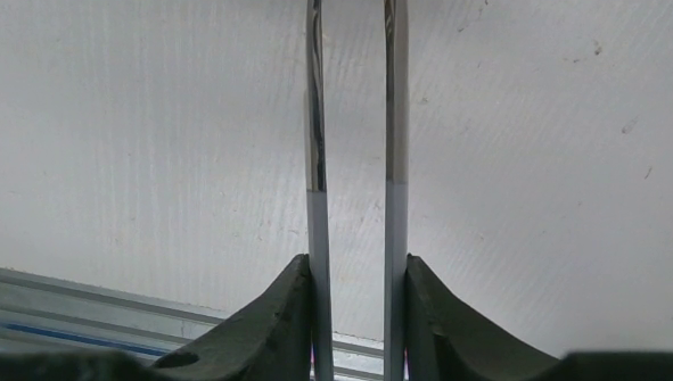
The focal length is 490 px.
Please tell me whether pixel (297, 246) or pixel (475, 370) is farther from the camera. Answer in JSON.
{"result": "pixel (297, 246)"}
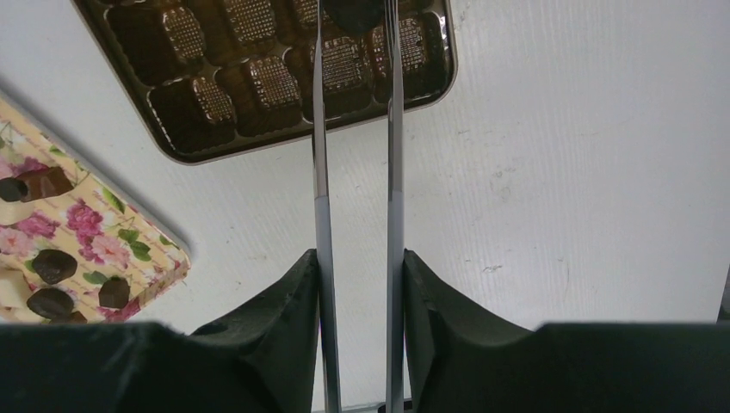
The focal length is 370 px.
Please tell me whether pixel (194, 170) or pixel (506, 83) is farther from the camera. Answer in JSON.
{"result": "pixel (194, 170)"}
